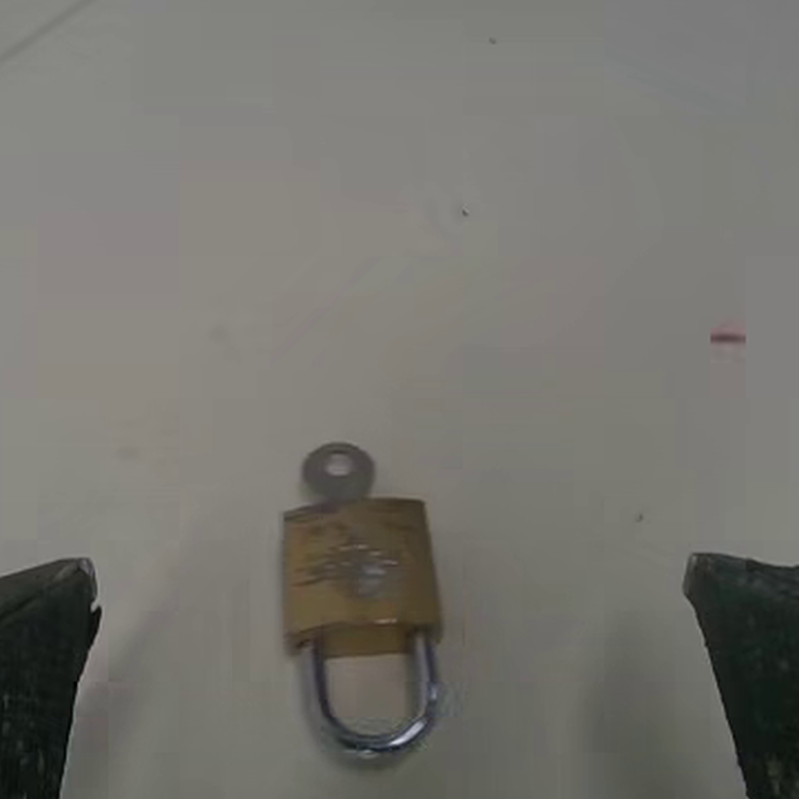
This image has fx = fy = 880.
Give me the width of the brass padlock near (361, 587), please.
a) 2.2 centimeters b) 4.5 centimeters

a

